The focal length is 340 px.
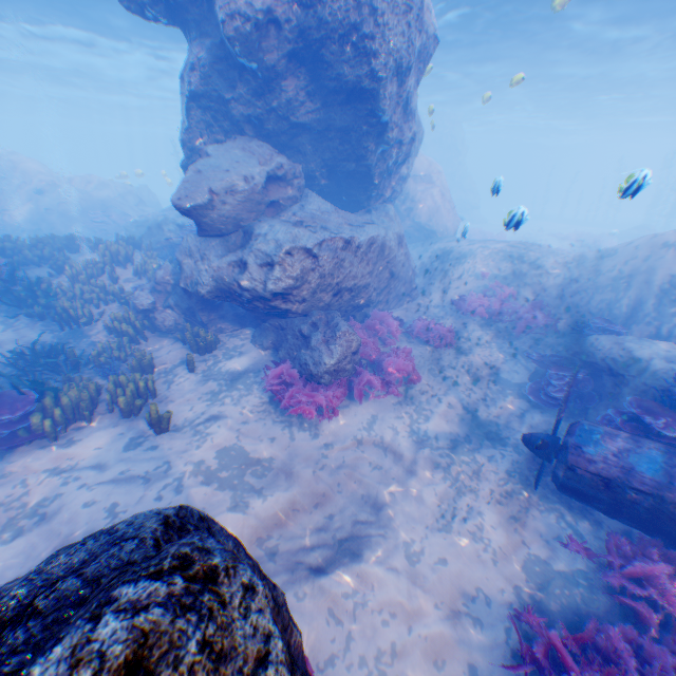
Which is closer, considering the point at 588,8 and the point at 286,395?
the point at 286,395

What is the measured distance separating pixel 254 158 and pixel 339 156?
275 cm

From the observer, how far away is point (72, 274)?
11.1 m

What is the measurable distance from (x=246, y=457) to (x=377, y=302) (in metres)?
6.75

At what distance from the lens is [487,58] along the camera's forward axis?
24.1m

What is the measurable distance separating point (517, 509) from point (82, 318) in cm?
1174

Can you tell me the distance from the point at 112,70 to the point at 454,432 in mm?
40657

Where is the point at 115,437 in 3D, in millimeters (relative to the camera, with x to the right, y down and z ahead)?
(-4294, 1928, 6527)

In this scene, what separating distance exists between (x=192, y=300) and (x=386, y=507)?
277 inches

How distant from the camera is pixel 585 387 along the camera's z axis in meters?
8.37

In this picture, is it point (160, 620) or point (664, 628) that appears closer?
point (160, 620)

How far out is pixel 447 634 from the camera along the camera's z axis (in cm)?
440

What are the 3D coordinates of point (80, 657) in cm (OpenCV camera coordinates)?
(-55, 68, 72)

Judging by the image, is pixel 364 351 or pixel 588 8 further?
pixel 588 8

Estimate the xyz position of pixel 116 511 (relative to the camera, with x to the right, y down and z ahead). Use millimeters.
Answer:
(-3325, 2610, 5078)

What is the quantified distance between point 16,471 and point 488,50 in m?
31.4

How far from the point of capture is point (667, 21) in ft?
59.1

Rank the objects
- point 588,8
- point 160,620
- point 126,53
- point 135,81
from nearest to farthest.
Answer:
point 160,620 → point 588,8 → point 126,53 → point 135,81

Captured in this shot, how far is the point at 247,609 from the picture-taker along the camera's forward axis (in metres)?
0.92

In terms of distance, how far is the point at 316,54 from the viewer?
27.3 ft

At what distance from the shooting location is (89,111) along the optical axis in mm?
50344

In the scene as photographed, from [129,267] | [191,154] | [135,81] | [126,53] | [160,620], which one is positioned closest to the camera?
[160,620]

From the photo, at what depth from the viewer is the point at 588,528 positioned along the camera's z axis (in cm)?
586
